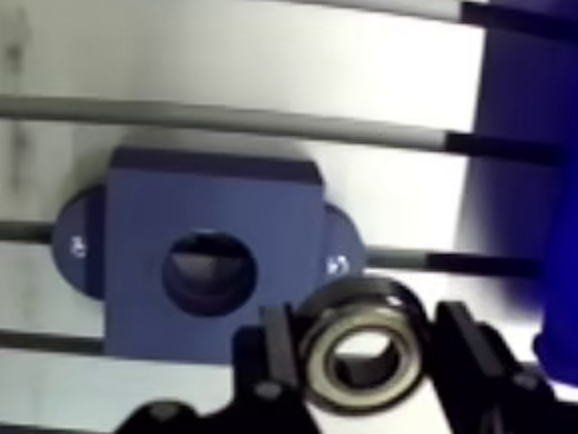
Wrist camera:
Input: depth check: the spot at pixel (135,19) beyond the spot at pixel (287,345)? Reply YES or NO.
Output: YES
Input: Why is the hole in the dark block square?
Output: It isn't square; the hole is round.
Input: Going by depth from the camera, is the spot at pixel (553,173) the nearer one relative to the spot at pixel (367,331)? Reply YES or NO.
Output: NO
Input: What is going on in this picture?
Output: A black gripper holds a shiny ring-shaped part, likely a bearing, near a dark bluish block with a round hole, with long thin rods running across a pale background.
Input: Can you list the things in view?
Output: A dark bluish block with a hole, a metal ring that looks like a bearing, black gripper fingers, several rods, and a bright blue object at the right edge.
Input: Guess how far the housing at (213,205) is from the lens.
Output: The housing at (213,205) sits about 26.2 cm away.
